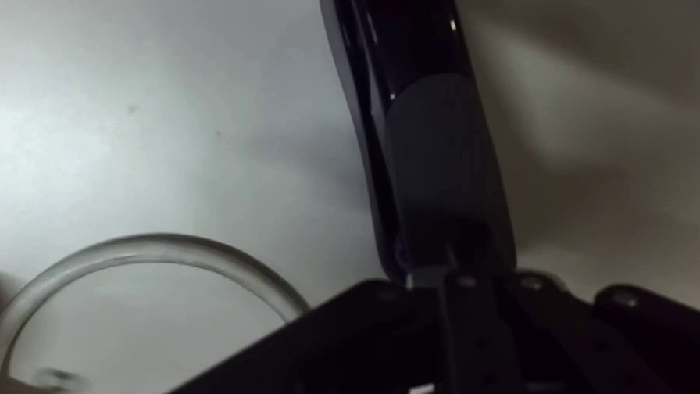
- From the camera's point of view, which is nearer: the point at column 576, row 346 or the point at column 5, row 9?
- the point at column 576, row 346
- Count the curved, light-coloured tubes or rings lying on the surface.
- Just one
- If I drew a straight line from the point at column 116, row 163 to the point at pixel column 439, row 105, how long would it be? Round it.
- 12 centimetres
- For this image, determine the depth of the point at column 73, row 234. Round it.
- 22 centimetres
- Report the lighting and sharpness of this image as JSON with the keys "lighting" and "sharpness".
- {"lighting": "dim and uneven, brighter on the left", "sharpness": "somewhat blurry"}
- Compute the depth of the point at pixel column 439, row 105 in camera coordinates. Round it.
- 17 centimetres
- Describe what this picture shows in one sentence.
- A dark gripper reaches toward a long, black, partly glossy object on a pale surface, with a curved, light-coloured tube or ring at the lower left.
